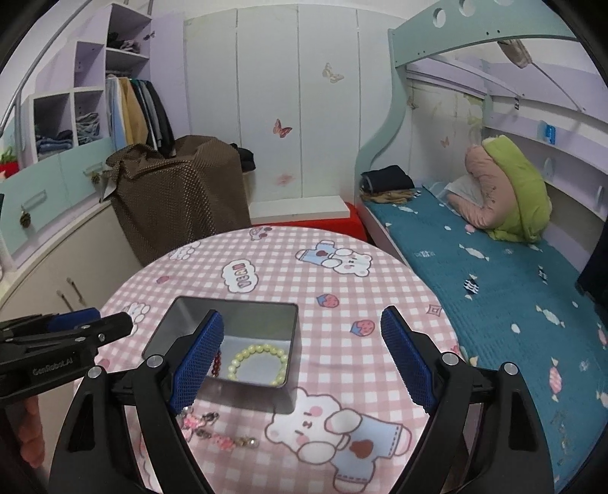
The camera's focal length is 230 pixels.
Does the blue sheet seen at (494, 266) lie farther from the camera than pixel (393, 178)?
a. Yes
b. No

b

